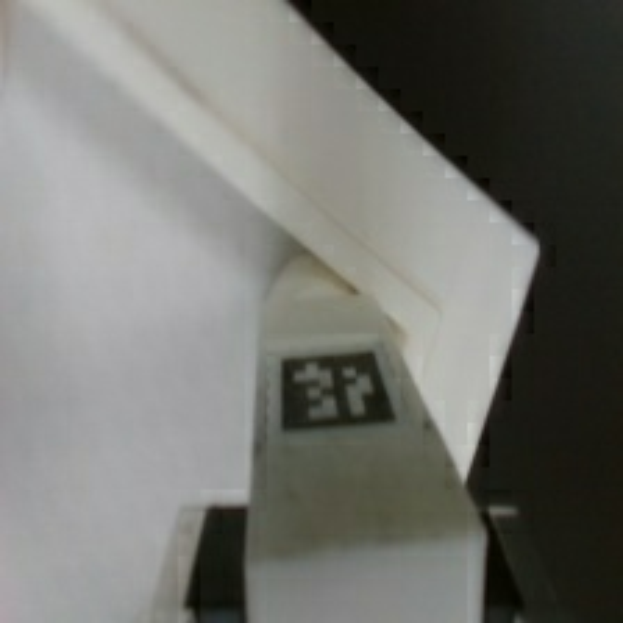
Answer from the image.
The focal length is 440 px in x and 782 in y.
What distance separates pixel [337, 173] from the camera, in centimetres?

about 11.3 centimetres

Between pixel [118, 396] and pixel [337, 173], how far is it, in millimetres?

about 84 millimetres

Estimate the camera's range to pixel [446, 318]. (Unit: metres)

about 0.122 metres

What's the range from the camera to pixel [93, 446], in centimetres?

about 14.5 centimetres

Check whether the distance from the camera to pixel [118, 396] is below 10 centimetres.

no

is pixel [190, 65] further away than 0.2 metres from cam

no

